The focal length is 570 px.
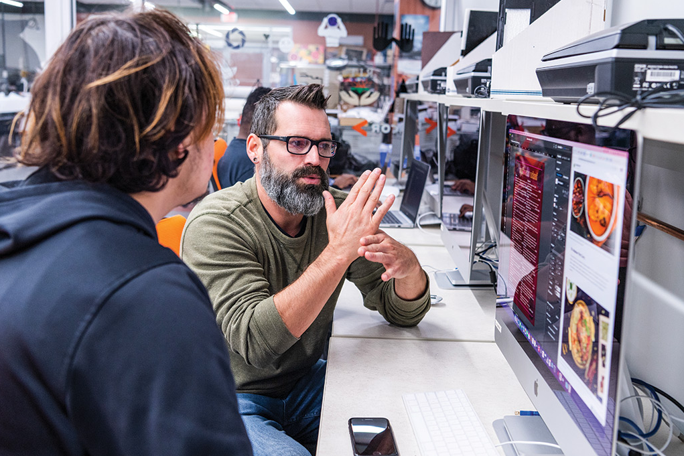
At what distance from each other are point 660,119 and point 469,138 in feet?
4.69

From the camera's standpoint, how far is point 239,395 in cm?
142

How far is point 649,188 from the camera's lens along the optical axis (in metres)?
1.22

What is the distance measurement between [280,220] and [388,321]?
42 centimetres

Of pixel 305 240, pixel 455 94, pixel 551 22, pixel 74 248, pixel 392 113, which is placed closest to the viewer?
pixel 74 248

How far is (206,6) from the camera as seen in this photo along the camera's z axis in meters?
6.24

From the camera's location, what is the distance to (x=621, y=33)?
711 millimetres

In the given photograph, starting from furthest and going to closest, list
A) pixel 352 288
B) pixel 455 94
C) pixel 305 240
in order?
pixel 455 94 → pixel 352 288 → pixel 305 240

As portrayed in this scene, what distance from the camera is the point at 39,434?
0.63m

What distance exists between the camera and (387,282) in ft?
5.29

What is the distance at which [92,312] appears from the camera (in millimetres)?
599

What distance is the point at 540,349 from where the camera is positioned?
923 millimetres

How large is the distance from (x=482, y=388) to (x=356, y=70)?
391 centimetres

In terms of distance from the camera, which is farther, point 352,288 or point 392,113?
point 392,113

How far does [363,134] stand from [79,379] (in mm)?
4071

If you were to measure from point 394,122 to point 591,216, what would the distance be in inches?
159

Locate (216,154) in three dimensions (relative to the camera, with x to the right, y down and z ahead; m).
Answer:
(-0.75, -0.44, 3.42)

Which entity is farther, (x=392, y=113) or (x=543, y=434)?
(x=392, y=113)

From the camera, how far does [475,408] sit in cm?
114

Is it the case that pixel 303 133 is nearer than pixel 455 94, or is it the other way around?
pixel 303 133

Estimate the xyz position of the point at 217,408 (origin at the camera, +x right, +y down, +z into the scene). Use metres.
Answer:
(-0.14, 0.20, 0.64)

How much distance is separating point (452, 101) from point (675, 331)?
1106 mm

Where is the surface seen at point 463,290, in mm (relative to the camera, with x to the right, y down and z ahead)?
(407, 210, 1914)
